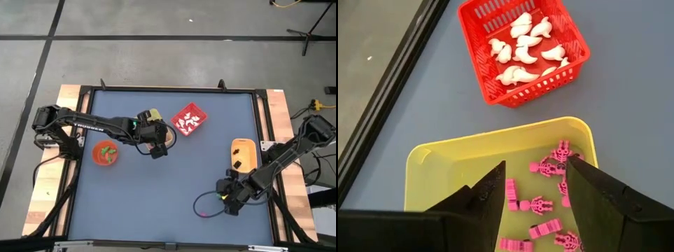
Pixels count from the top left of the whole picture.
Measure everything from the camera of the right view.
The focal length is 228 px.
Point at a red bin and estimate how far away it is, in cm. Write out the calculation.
Position in the image: (553, 77)
Edge pixels: (471, 59), (576, 27)
Size in pixels = sqrt((576 - 471)^2 + (59 - 27)^2) = 110 px
Physical size ≈ 11.7 cm
Distance = focal length * physical size / size in pixels = 228 * 11.7 / 110 = 24.3 cm
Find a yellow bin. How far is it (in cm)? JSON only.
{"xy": [451, 164], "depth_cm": 28.4}
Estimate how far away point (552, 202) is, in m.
0.24
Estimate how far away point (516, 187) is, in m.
0.26
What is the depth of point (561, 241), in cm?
21.9
